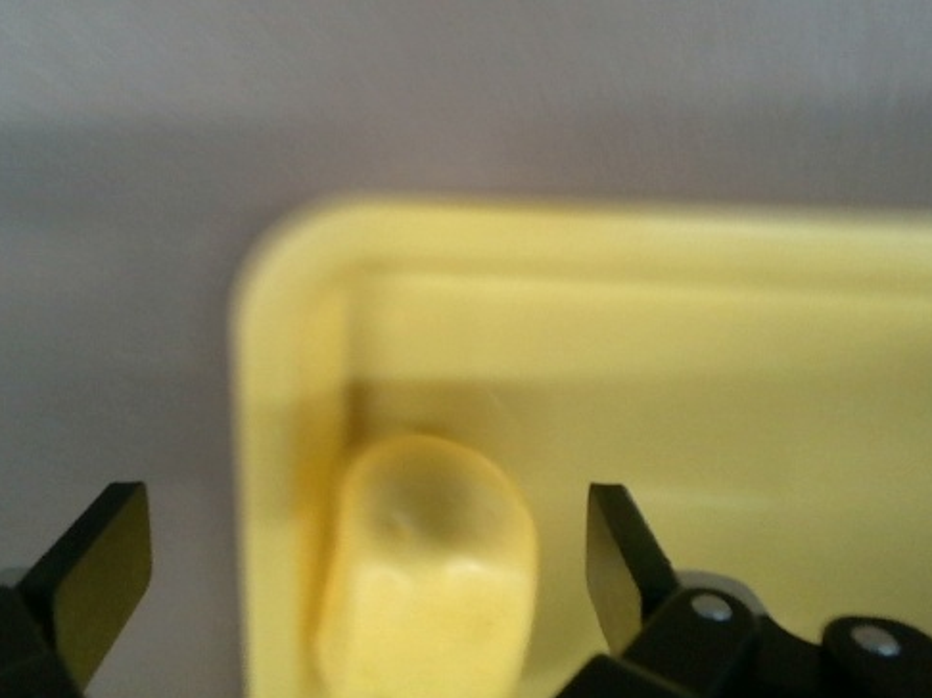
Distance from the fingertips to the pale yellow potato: 1.7 inches.
